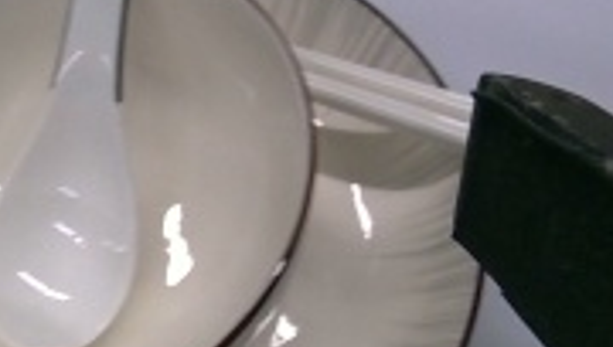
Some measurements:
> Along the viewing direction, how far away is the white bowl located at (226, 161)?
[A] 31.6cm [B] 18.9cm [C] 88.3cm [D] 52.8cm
B
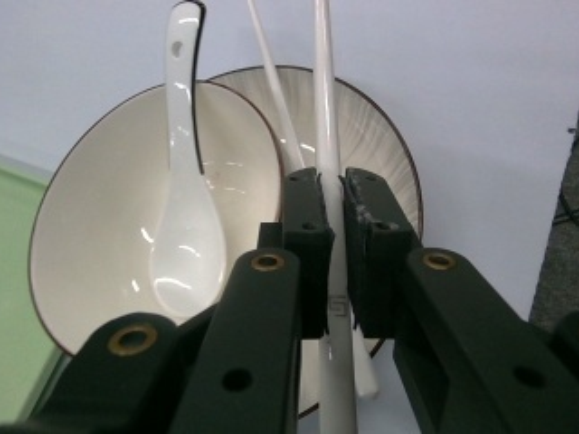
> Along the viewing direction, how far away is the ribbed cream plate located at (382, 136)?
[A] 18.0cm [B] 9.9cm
A
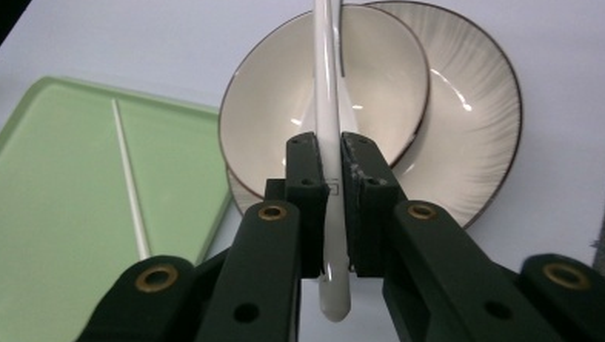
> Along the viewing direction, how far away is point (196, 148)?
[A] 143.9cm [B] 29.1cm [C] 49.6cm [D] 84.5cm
B
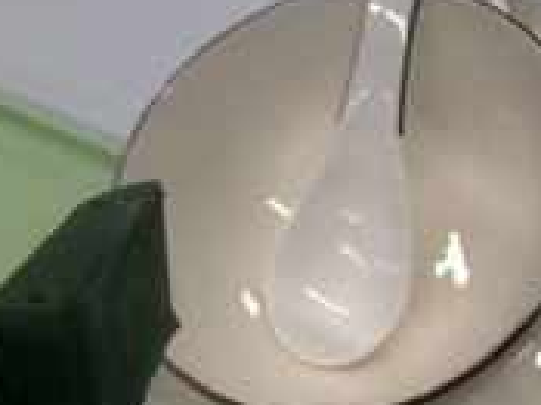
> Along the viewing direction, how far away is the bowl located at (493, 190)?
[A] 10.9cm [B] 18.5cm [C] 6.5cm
B
